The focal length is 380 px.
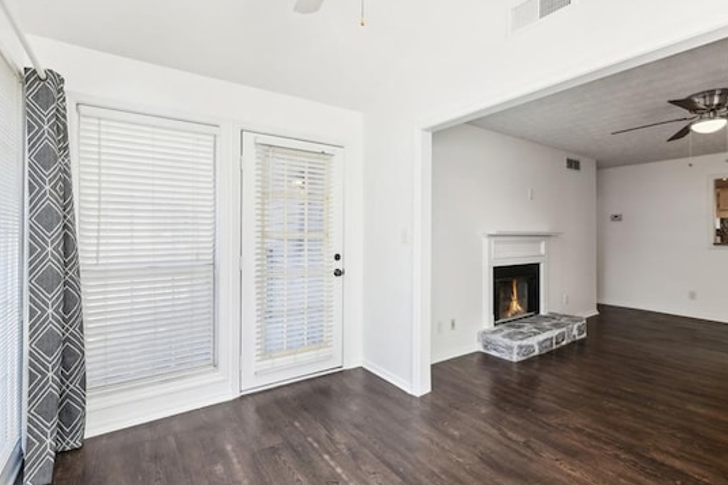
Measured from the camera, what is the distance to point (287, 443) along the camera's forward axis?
94.6 inches

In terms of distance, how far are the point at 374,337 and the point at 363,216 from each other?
1172 millimetres

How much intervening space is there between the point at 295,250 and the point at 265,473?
1.75 meters

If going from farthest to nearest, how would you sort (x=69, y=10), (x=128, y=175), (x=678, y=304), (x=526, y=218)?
(x=678, y=304)
(x=526, y=218)
(x=128, y=175)
(x=69, y=10)

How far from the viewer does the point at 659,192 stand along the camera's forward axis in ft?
19.8

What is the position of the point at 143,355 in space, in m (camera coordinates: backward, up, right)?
(-2.75, -0.81, -1.58)

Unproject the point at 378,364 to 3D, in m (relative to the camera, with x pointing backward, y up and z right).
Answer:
(-3.53, -1.14, 0.14)

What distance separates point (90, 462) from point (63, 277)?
109 cm

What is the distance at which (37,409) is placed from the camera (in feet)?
6.85

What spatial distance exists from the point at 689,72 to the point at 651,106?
75 centimetres

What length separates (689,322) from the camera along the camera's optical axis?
211 inches

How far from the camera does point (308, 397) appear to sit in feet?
10.1

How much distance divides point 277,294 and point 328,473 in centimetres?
157

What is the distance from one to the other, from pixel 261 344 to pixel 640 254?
6.41m

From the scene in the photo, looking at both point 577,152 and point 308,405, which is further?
point 577,152

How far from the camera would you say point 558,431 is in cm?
249

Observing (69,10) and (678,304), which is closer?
(69,10)

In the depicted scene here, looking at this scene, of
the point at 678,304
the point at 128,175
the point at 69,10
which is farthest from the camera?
the point at 678,304

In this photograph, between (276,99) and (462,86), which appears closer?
(462,86)

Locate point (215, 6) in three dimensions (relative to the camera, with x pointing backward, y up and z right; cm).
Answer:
(-209, 130, -82)

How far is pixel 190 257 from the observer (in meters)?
2.90

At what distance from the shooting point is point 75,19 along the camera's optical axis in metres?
2.21

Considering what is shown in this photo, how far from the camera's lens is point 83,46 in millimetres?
2485
